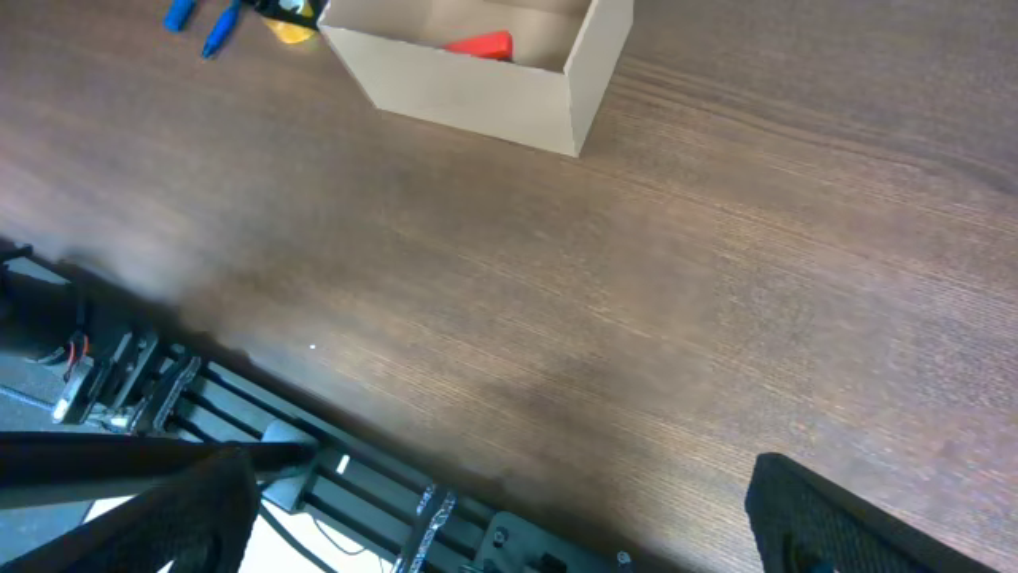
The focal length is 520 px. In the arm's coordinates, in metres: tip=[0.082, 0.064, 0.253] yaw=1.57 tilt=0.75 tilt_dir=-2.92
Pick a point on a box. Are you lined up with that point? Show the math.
Box: pixel (525, 101)
Going straight down, the gripper lands at: (583, 451)
Error right in the image ≈ -0.030 m
Error up in the image ≈ 0.240 m
Image right, in the arm's axes = (cos(yaw), sin(yaw)) = (cos(1.57), sin(1.57)) = (0.001, 1.000)
Image up, in the arm's axes = (-sin(yaw), cos(yaw)) = (-1.000, 0.001)
Move = error right × image right + error up × image up = -0.030 × (0.001, 1.000) + 0.240 × (-1.000, 0.001) = (-0.240, -0.030) m
Target = tip + move = (0.082, 0.064) + (-0.240, -0.030) = (-0.158, 0.034) m
Length of the move = √((-0.240)² + (-0.030)²) = 0.242 m
Lined up (within 0.02 m)? 0.242 ≥ 0.02, so no
